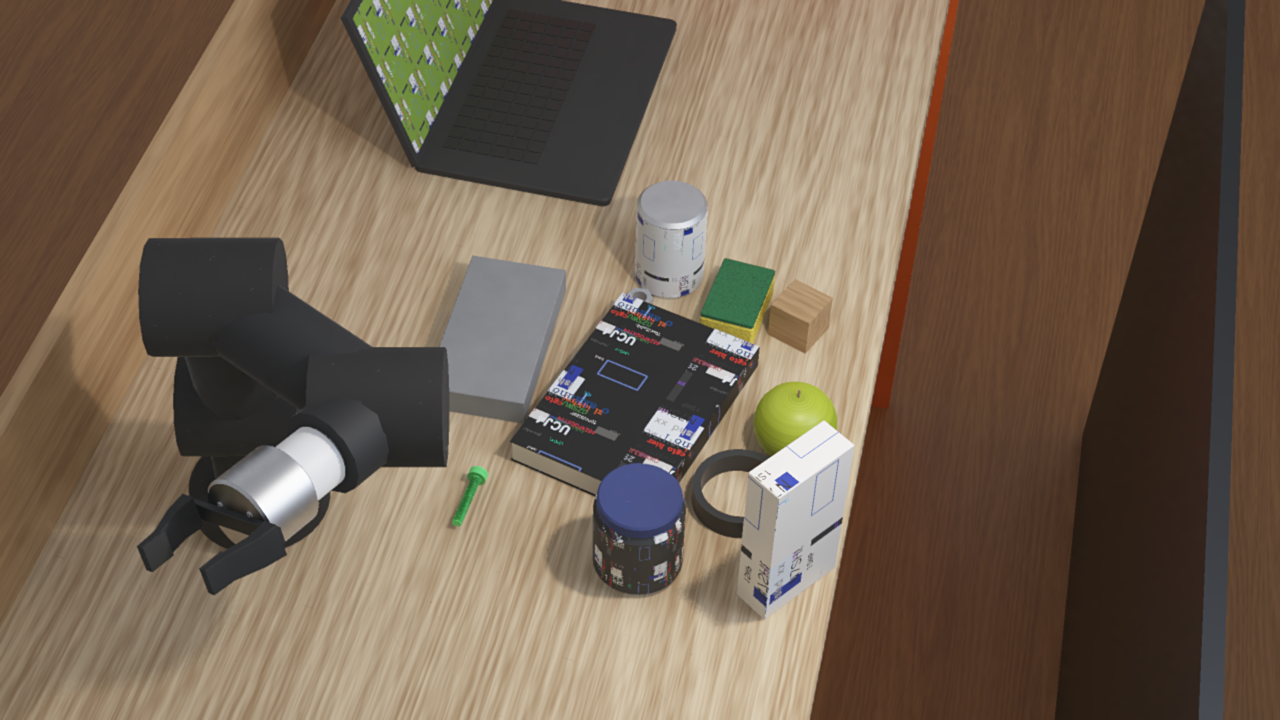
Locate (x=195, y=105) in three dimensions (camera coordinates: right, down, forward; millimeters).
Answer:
(-463, -265, 2095)

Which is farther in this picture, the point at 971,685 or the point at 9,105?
the point at 9,105

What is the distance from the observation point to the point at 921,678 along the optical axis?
291.1 centimetres

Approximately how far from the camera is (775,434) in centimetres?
195.7

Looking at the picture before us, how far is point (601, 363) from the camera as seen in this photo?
6.728 feet

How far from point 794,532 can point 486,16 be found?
921 millimetres

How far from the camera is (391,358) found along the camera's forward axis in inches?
64.72

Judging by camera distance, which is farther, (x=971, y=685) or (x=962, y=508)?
(x=962, y=508)

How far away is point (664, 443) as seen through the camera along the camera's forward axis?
198.0cm

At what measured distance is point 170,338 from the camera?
1670mm

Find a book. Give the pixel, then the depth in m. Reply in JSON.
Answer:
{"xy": [635, 397], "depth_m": 2.021}

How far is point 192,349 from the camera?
1.684 m

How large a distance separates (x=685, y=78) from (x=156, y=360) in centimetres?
72.6

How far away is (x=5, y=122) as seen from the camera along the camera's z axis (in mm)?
3687

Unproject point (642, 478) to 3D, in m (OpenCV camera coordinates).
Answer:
(0.002, 0.109, 1.857)

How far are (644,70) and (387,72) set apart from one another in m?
0.337

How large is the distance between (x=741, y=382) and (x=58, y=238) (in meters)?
1.824

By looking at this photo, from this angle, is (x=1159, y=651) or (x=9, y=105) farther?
(x=9, y=105)

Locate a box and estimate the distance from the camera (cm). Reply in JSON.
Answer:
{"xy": [793, 518], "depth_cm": 178.7}
